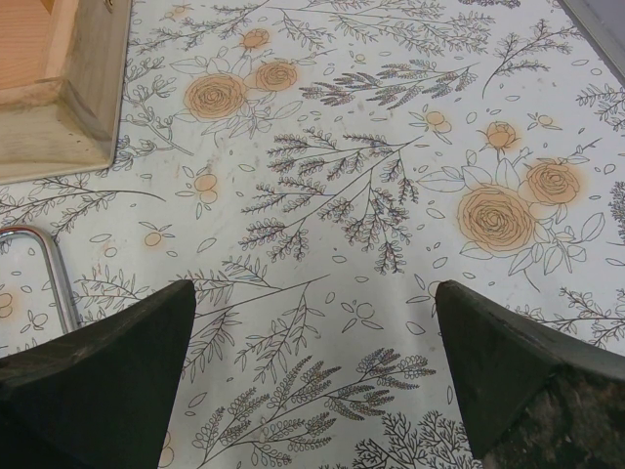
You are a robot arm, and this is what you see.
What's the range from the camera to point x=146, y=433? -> approximately 0.109 m
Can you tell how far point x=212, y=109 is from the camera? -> approximately 0.261 m
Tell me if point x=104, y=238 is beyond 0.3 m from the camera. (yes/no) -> no
